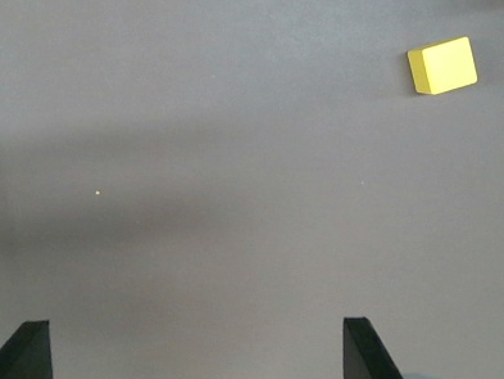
The forward offset of the yellow block at (440, 64) from the gripper's fingertips along the tool axis is 14.3 in.
Before approaching the yellow block at (440, 64), the arm must first move 9.2 in to the right and 4.1 in up.
